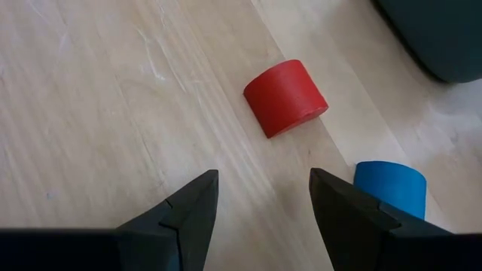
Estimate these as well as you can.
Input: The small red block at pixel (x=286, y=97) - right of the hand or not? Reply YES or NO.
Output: YES
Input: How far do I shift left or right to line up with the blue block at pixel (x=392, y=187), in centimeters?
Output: 6.2 centimeters right
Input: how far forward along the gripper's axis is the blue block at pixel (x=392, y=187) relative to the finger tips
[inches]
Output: 0.2 inches
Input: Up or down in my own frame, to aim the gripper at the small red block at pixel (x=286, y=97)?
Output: up
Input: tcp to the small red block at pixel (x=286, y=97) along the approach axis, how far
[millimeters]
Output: 21 millimeters
